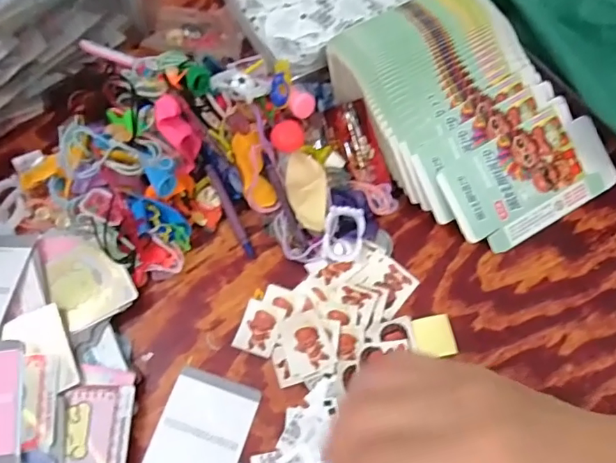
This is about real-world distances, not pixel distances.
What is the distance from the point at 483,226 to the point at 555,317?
8.7cm

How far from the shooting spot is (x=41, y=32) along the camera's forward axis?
433 millimetres

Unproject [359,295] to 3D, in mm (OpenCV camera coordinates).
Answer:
(39, 48, 383)

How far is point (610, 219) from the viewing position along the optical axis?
415 millimetres

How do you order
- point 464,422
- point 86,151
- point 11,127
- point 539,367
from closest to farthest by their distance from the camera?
point 464,422
point 539,367
point 86,151
point 11,127

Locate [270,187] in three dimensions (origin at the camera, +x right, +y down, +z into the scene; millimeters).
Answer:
(-30, -36, 412)

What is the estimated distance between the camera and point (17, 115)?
45.6cm

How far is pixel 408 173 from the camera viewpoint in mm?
393

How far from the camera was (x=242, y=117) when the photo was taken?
0.397m

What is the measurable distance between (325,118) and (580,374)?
27.5 centimetres

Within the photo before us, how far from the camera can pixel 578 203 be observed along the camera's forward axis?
1.367ft

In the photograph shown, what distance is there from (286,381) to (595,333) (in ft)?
0.768

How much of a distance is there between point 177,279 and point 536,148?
30.9 centimetres

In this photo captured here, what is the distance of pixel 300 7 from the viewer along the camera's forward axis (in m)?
0.469

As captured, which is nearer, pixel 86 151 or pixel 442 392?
pixel 442 392

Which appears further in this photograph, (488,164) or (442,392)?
(488,164)

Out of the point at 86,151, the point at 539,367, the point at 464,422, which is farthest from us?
the point at 86,151

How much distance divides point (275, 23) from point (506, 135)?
227mm

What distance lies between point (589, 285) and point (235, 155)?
0.292 m

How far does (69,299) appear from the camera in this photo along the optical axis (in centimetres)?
38.6

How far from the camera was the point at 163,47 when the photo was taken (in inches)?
18.52

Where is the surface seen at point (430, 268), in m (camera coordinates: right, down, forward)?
(0.098, 0.029, 0.405)

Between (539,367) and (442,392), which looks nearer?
(442,392)
